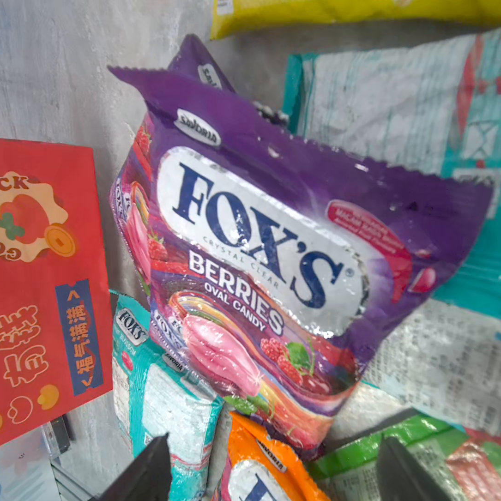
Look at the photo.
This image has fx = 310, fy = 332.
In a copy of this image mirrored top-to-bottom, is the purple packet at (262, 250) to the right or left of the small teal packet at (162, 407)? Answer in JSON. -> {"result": "right"}
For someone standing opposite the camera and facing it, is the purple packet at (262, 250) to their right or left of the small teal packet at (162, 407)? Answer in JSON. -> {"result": "left"}
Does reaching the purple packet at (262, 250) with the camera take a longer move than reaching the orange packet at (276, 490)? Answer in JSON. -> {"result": "no"}
